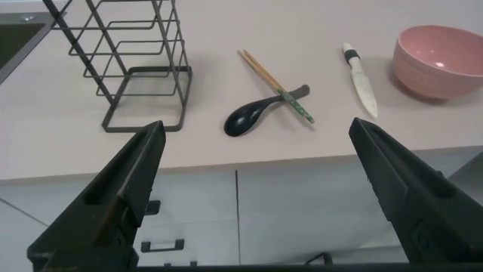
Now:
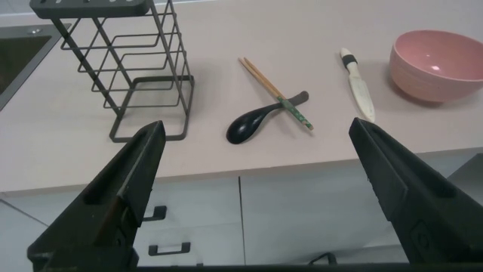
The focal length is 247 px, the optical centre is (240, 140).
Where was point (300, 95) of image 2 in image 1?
[301, 88]
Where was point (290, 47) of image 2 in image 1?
[291, 41]
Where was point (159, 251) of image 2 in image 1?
[152, 247]
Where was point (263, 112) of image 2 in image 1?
[262, 105]
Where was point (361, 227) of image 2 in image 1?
[358, 227]
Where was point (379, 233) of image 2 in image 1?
[376, 233]
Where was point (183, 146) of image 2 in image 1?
[178, 137]
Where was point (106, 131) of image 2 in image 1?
[98, 120]
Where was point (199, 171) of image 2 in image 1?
[195, 163]
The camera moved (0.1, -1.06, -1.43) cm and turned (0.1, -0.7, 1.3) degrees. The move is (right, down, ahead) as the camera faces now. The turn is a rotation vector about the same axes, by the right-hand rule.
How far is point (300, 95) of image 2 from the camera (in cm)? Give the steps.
Same point in image 1: (301, 88)
Lens distortion: small
With the camera's turn undone = (301, 88) rotated by (-0.1, 0.7, -1.3) degrees = (303, 87)
Disparity in y = 87 − 95 = -8 px, too small to triangulate
Estimated depth ≈ 42.8 cm
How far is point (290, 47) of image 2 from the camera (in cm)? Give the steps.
Same point in image 1: (291, 41)
Lens distortion: small
With the camera's turn undone = (291, 41) rotated by (-0.1, 0.7, -1.3) degrees = (292, 40)
Disparity in y = 40 − 47 = -7 px, too small to triangulate
Estimated depth ≈ 56.0 cm
